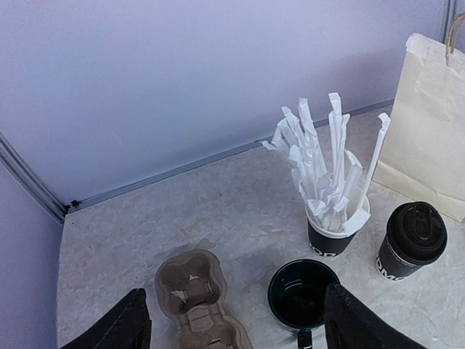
If the handle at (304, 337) were pushed directly away from the cup, would it move to the left or right in the image?

Left.

If a box is put right beside the cup on its left-hand side in the picture, is it horizontally closer to the handle than the cup is?

Yes.

In a NumPy image array indexed as img[row, col] with row 0 at the top, is the row index of the handle smaller than that of the cup?

No.

